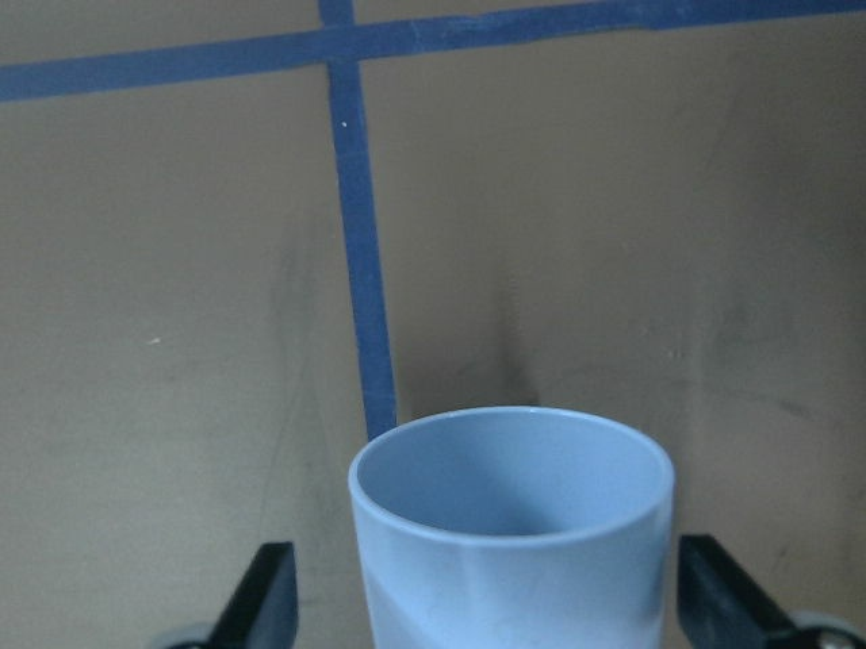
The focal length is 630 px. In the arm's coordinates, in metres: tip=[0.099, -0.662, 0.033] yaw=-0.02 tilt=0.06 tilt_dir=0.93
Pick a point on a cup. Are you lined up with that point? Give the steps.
Cup: pixel (512, 523)
Going straight down, the gripper lands at: (482, 552)
Error right in the picture ≈ 0.011 m
Error up in the picture ≈ -0.002 m
Picture right, in the arm's axes = (cos(yaw), sin(yaw)) = (cos(-0.02), sin(-0.02)) = (1.000, -0.020)
Picture up, in the arm's axes = (-sin(yaw), cos(yaw)) = (0.020, 1.000)
Move = error right × picture right + error up × picture up = 0.011 × (1.000, -0.020) + (-0.002) × (0.020, 1.000) = (0.011, -0.002) m
Target = tip + move = (0.099, -0.662) + (0.011, -0.002) = (0.110, -0.664) m
Length of the move = √(0.011² + (-0.002)²) = 0.011 m
Lined up (within 0.02 m)? 0.011 < 0.02, so yes
